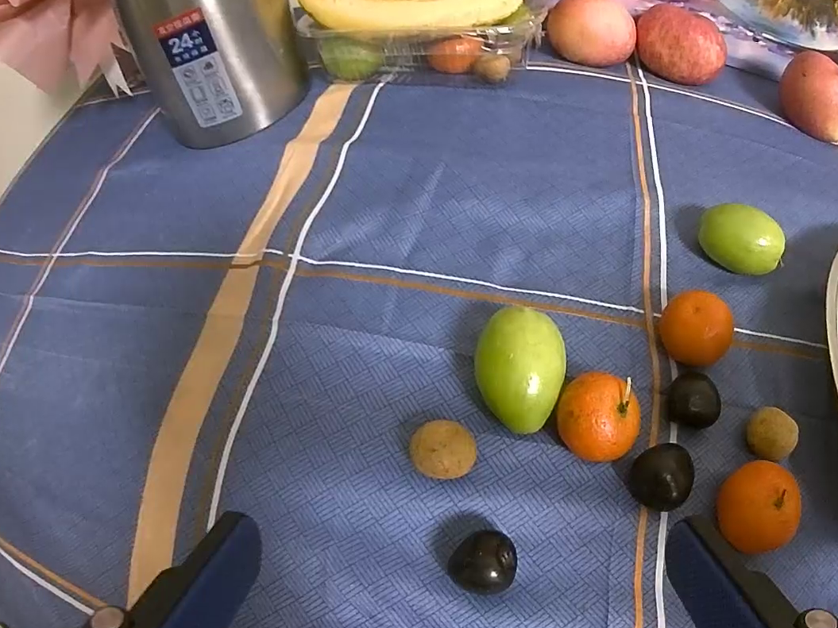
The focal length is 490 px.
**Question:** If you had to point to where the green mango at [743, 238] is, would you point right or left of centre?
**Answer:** Right.

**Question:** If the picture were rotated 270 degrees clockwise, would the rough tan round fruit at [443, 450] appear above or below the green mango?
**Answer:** Below.

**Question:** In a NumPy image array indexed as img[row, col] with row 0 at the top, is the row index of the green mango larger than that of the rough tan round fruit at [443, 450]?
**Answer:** No.

